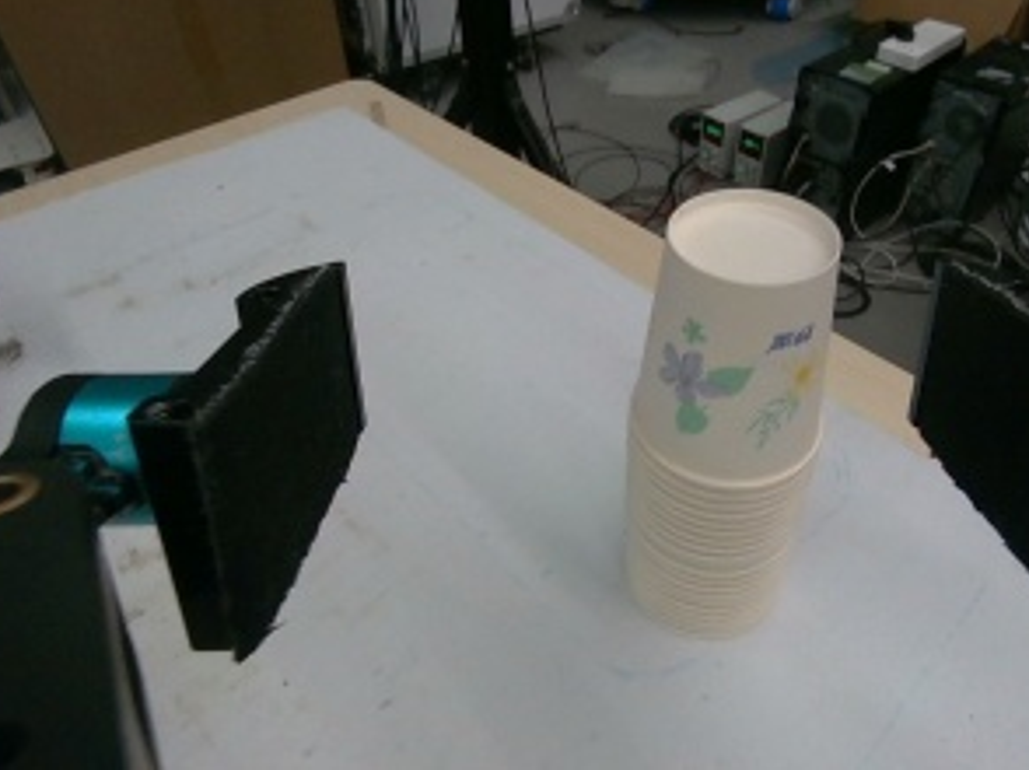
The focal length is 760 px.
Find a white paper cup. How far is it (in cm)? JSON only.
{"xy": [729, 390], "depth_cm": 23.6}
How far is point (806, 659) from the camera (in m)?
0.318
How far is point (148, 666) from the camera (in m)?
0.322
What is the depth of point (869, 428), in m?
0.412
